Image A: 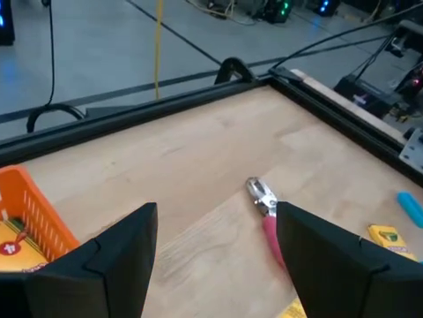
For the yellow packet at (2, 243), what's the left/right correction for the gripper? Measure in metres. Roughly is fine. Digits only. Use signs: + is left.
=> +0.15
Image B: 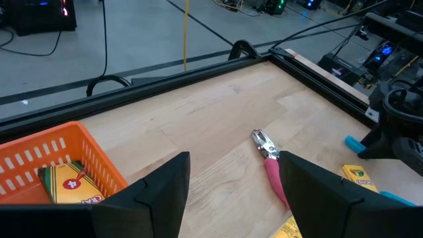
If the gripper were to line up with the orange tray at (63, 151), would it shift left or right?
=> left
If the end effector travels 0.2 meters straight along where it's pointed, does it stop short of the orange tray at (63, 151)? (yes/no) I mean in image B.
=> No.
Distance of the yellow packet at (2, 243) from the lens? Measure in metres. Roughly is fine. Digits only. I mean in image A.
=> 0.21
